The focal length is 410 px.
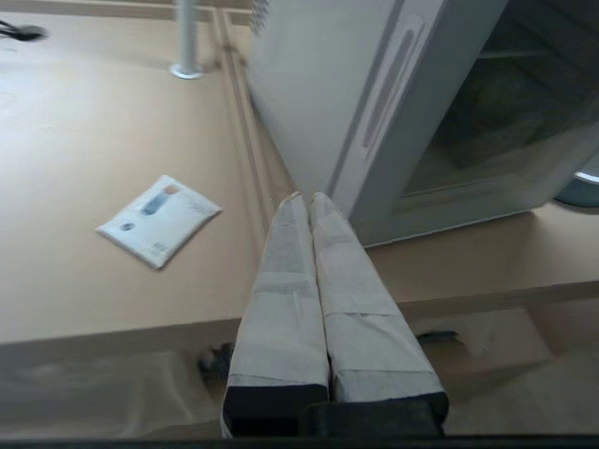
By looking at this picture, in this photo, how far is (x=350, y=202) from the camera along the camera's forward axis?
0.450 metres

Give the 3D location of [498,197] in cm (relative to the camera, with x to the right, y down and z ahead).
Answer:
(27.2, -3.6, 58.1)

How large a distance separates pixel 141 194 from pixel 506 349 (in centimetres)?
100.3

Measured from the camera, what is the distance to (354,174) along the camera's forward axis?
435mm

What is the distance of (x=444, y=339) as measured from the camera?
1.055m

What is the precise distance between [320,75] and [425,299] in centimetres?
30.5

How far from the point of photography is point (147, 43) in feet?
2.480

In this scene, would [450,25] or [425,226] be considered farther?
[425,226]

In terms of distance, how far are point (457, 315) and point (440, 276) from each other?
0.090m

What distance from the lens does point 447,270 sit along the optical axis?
56.8 cm

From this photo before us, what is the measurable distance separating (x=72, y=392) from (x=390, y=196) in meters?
0.688

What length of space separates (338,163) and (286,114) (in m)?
0.149

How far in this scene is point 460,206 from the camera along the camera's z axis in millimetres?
556

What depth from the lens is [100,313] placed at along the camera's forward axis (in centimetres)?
42.9

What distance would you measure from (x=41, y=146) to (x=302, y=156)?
370 mm

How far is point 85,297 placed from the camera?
0.436 meters

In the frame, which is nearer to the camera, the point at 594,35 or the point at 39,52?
the point at 594,35

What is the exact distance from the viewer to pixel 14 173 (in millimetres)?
519

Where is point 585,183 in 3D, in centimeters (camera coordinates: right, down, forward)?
(44.7, -6.4, 67.3)

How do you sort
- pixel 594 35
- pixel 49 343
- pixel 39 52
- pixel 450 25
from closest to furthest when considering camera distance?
pixel 450 25 → pixel 49 343 → pixel 594 35 → pixel 39 52

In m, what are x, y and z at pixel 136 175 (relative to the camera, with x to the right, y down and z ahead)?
(-0.227, -0.068, 0.556)

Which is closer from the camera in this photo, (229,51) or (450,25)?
(450,25)

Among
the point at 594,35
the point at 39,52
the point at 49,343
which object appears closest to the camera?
the point at 49,343
